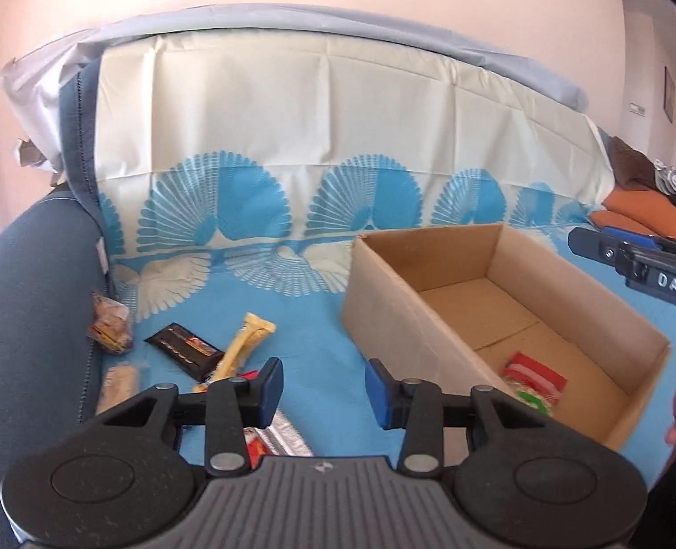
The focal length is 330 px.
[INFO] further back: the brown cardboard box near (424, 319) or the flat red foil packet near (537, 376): the flat red foil packet
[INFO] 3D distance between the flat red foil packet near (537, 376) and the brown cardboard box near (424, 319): 18.5 centimetres
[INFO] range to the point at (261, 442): 27.0 centimetres
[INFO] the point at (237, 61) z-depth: 46.4 centimetres
